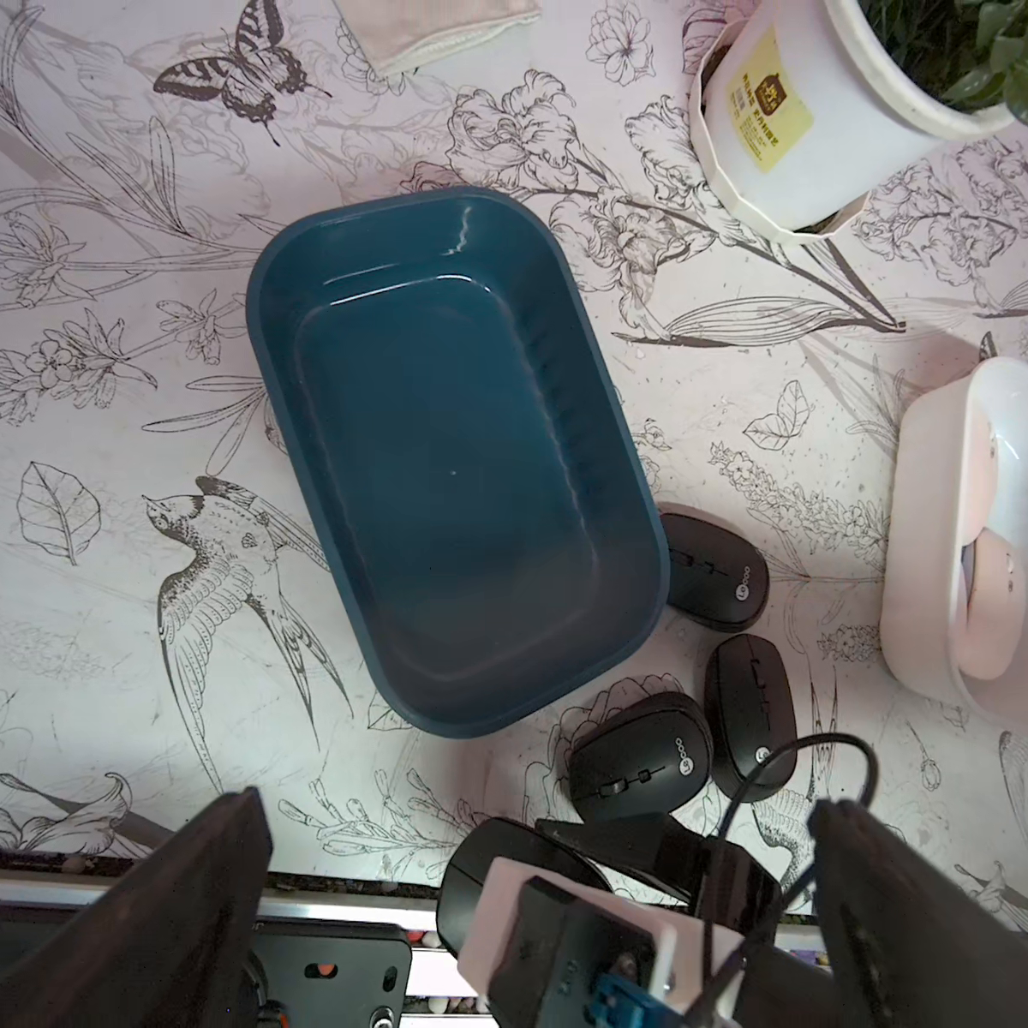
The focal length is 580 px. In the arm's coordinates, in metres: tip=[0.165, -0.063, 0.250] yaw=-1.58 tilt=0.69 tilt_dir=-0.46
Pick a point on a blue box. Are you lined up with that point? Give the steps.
Blue box: at (457, 464)
Where the gripper would land if lowered vertically: (395, 665)
Gap right in the picture ≈ 0.032 m
Gap up in the picture ≈ 0.107 m
Picture right, in the arm's axes = (cos(yaw), sin(yaw)) = (cos(-1.58), sin(-1.58)) = (-0.009, -1.000)
Picture up, in the arm's axes = (-sin(yaw), cos(yaw)) = (1.000, -0.009)
Move = gap right × picture right + gap up × picture up = 0.032 × (-0.009, -1.000) + 0.107 × (1.000, -0.009) = (0.107, -0.033) m
Goal = tip + move = (0.165, -0.063) + (0.107, -0.033) = (0.272, -0.096) m
Distance to move = √(0.107² + (-0.033)²) = 0.112 m
Lined up (within 0.02 m)? 0.112 ≥ 0.02, so no
